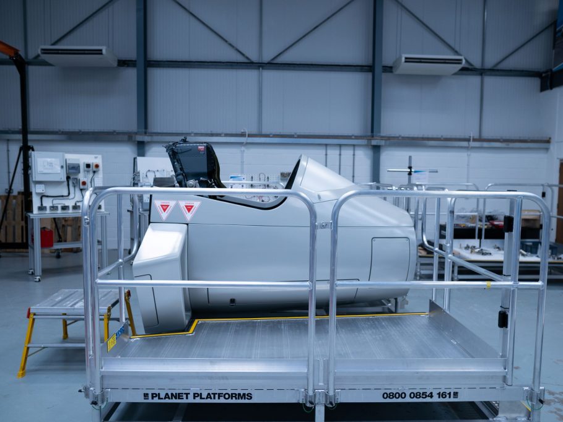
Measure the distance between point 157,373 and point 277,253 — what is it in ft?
4.21

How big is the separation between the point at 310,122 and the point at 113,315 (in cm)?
639

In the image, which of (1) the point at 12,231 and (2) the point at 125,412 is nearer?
(2) the point at 125,412

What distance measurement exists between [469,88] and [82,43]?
8.80m

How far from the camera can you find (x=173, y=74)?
9.58 meters

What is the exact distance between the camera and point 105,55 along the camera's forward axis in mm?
8733

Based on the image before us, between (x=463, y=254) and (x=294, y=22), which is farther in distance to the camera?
(x=294, y=22)

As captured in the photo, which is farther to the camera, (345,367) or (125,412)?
(125,412)

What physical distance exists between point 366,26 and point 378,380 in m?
9.04

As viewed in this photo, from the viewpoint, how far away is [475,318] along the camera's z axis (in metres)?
4.82

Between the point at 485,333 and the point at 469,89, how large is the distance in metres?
7.19

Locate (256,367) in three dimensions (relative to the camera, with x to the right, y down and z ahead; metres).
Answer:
(-0.14, 0.87, 2.37)

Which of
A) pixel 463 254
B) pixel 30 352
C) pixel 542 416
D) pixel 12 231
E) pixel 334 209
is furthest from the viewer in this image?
pixel 12 231

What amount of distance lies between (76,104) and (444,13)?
854cm

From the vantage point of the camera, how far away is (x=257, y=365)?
238 cm

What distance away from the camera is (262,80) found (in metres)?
9.62

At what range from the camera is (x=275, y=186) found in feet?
23.3

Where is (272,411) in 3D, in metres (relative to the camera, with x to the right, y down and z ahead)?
(-0.06, 1.35, 2.88)

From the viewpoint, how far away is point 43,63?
948cm

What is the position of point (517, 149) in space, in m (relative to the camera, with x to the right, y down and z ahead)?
(5.45, -1.42, 9.79)

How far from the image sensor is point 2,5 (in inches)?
371

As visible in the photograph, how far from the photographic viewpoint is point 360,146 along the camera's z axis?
31.7ft

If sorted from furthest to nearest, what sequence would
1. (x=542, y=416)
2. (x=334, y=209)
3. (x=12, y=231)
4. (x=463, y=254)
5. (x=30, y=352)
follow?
(x=12, y=231), (x=463, y=254), (x=30, y=352), (x=542, y=416), (x=334, y=209)
